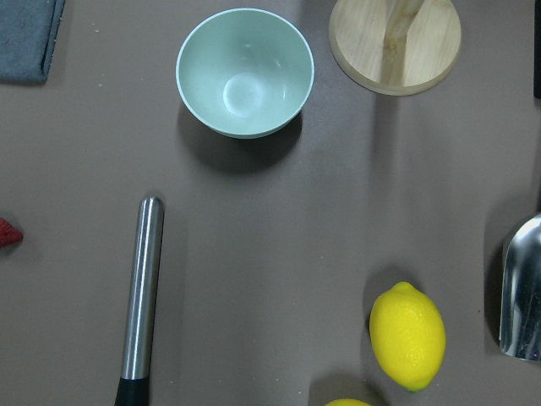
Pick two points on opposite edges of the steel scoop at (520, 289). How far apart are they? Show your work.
Actual size ≈ 12.8 cm
Edges: (520, 227), (520, 358)
Size in the image = 358 - 227 = 131 px
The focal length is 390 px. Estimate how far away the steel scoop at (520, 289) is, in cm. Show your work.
Distance = focal length × actual size / size in the image = 390 × 12.8 / 131 = 38.1 cm
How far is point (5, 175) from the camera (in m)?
0.41
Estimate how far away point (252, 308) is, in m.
0.39
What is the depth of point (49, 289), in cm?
39.3
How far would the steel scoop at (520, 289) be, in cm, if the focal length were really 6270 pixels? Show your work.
Distance = focal length × actual size / size in the image = 6270 × 12.8 / 131 = 612.6 cm
